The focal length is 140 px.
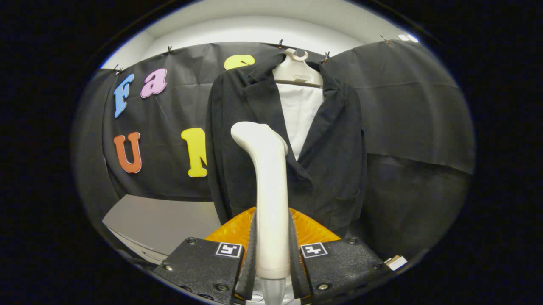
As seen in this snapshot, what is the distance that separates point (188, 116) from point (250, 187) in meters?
0.60

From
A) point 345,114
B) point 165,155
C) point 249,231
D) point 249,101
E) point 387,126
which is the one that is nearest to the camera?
point 249,231

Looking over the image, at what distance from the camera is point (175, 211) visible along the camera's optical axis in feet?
1.17

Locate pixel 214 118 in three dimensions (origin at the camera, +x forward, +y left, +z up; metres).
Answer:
(0.258, 0.128, 0.088)

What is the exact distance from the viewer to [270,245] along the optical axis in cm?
8.6

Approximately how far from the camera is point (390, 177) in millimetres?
462

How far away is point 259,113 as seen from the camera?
245mm

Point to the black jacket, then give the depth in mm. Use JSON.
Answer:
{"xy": [323, 139], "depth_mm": 292}

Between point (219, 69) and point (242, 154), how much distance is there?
694mm

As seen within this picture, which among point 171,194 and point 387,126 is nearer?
point 387,126

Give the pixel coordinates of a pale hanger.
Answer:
[297,70]

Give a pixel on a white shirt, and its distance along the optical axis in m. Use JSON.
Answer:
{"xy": [302, 115], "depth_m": 0.285}

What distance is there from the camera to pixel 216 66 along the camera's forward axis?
1.841 ft

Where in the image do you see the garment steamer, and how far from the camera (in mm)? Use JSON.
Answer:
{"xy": [268, 198], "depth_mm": 113}

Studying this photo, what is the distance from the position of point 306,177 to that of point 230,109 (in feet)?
0.73

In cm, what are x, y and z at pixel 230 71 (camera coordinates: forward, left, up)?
(24.7, 10.4, 22.3)

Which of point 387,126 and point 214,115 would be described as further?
point 387,126

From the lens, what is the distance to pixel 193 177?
0.66m

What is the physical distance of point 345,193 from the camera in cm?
31.9

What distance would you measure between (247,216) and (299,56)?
0.42 meters

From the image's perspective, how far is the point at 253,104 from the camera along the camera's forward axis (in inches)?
9.60

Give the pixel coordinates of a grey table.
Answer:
[160,220]
